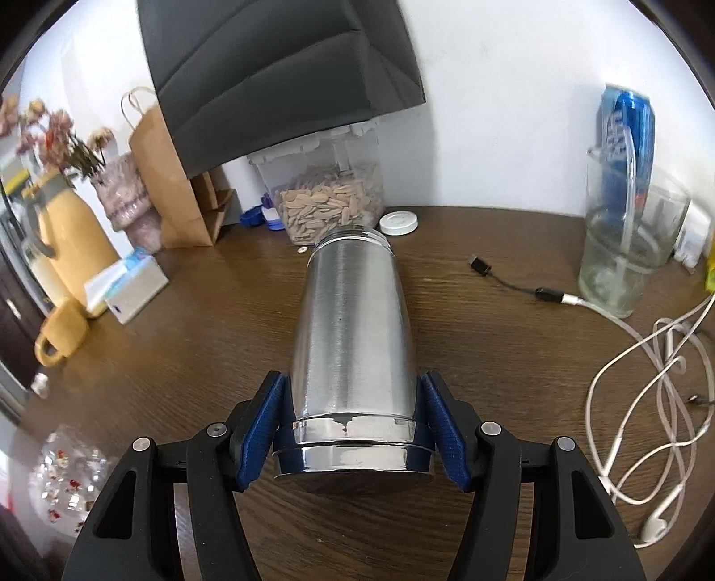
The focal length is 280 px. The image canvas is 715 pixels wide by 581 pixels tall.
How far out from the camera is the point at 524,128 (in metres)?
0.205

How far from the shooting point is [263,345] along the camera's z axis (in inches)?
7.96

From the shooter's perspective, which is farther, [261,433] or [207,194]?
[207,194]

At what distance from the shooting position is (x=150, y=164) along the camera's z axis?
0.337 meters

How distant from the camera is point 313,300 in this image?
125mm

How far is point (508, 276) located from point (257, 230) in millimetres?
338

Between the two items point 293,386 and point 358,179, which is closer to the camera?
point 293,386

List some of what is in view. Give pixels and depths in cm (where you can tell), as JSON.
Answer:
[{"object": "tissue box", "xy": [130, 286], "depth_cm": 29.0}, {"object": "brown wooden table", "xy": [469, 349], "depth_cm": 15.7}, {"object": "blue can", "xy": [626, 134]}, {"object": "patterned glass dish", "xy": [67, 483]}, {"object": "tall stainless steel cup", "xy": [351, 335], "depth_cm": 10.2}, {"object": "yellow mug", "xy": [63, 335]}]

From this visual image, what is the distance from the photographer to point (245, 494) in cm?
11.7

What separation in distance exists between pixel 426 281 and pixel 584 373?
0.137 metres

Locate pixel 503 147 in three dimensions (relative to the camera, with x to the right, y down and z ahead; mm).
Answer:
(160, -165, 231)

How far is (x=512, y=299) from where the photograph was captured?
17.6cm

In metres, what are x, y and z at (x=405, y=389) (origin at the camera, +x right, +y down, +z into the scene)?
(0.017, 0.030, 0.089)

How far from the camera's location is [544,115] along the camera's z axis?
0.183 meters

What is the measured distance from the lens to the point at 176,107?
0.618 ft

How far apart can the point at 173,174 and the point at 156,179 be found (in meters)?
0.076

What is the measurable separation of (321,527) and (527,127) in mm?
365

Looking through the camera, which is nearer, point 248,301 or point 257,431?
point 257,431
